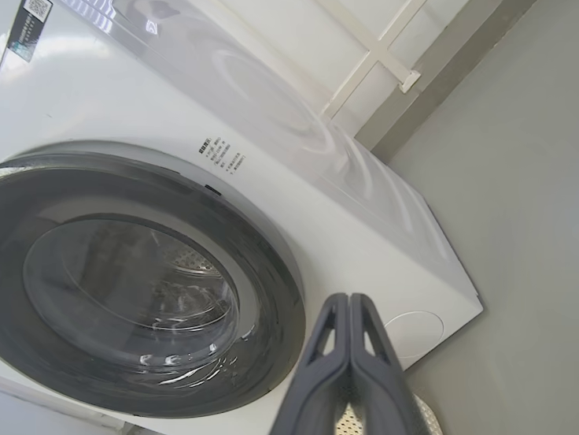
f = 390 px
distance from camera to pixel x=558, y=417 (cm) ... 40
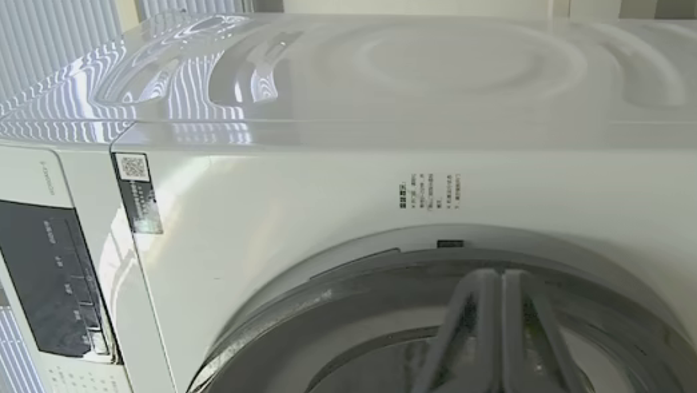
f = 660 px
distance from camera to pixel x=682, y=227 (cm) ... 46
